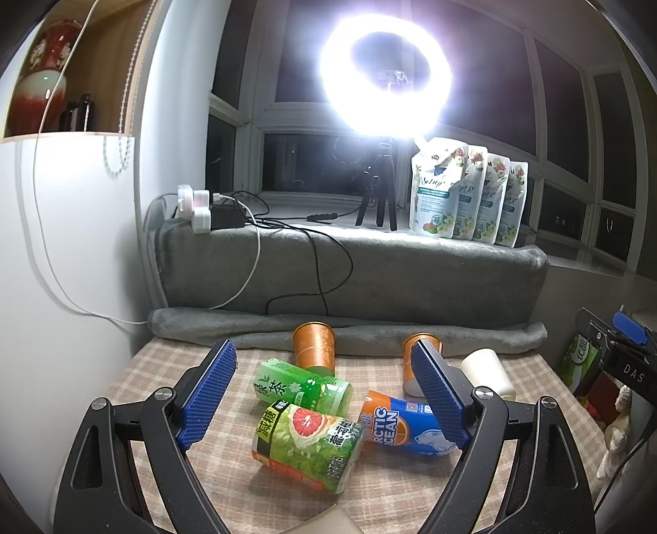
Along the camera's viewing axis, the surface at column 216, row 268 is 17.4 inches out.
The z-distance from the camera to the surface at column 380, row 475 is 8.7 inches.
Seen from the camera, the surface at column 268, row 344 lies at a depth of 16.8 inches.
The direct distance between the surface at column 197, row 299 and the surface at column 378, row 110 works out to 20.9 inches.
Of the two, the surface at column 348, row 385 and the surface at column 378, row 110, the farther is the surface at column 378, row 110.
Measured from the camera, the surface at column 197, row 299 is 18.4 inches away.
A string stretched from the surface at column 348, row 385 to the surface at column 268, row 344 would measure 7.3 inches.
The estimated distance from the surface at column 285, row 346 to the surface at column 216, row 268 is 7.5 inches.
